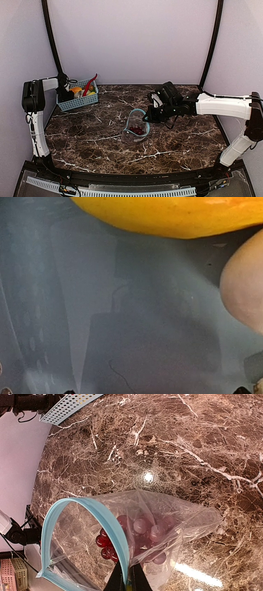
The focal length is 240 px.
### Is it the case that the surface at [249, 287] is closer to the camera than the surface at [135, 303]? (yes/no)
Yes

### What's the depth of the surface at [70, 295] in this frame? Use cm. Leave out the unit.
11.1

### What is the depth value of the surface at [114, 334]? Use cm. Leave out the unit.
10.9

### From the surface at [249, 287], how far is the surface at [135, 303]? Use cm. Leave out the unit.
5.0

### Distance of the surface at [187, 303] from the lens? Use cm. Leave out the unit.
10.4

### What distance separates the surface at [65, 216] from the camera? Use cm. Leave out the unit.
10.8

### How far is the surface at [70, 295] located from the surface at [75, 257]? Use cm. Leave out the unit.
1.8

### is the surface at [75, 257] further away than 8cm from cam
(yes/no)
Yes

